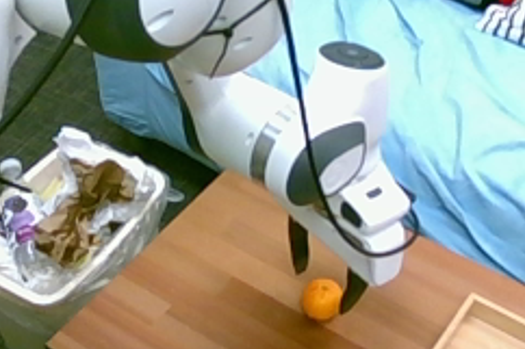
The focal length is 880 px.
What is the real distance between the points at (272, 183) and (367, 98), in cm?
12.8
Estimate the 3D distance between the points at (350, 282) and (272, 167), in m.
0.25
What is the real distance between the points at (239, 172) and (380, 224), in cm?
16.8
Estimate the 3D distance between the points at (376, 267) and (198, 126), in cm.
25.8
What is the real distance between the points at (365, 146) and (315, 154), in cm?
6.5
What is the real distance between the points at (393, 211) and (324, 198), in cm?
12.1
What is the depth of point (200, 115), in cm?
86.2
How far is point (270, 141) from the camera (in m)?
0.85
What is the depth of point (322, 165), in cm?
83.4
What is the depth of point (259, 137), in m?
0.86
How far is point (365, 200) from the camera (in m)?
0.94
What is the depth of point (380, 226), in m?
0.94
